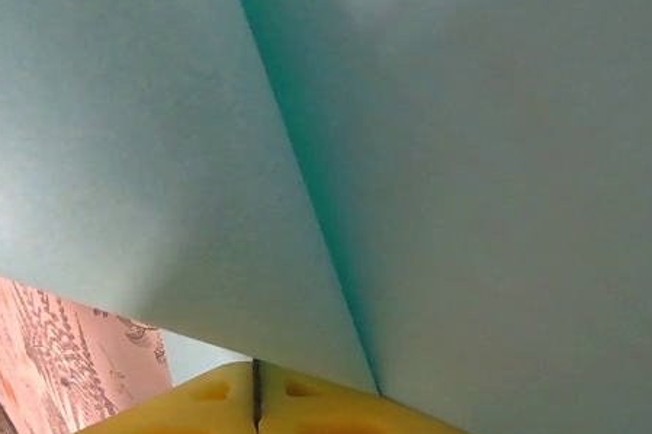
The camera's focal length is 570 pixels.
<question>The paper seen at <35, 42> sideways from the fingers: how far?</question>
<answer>Taken left-right from the claw, the paper seen at <35, 42> is located 2.2 centimetres to the left.</answer>
